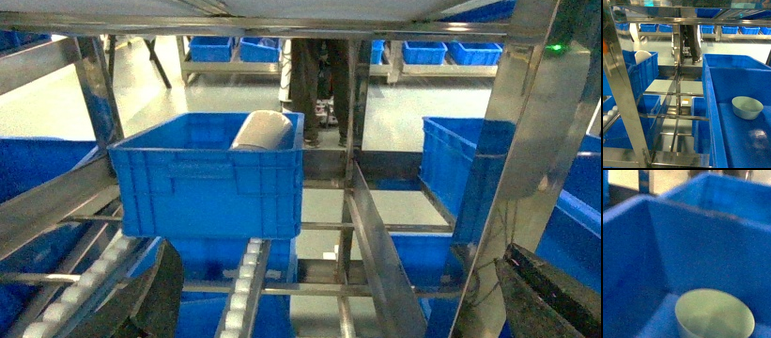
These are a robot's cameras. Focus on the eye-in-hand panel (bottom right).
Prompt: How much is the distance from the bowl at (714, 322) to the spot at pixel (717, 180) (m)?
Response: 0.497 meters.

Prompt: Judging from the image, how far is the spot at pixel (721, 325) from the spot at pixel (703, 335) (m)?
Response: 0.041 meters.

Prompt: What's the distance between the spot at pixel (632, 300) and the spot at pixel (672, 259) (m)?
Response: 0.100 meters.

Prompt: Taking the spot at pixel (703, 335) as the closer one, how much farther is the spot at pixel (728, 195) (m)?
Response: 0.407 meters.

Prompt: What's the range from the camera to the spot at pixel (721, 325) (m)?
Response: 0.431 meters.

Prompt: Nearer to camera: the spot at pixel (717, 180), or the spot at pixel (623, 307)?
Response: The spot at pixel (623, 307).

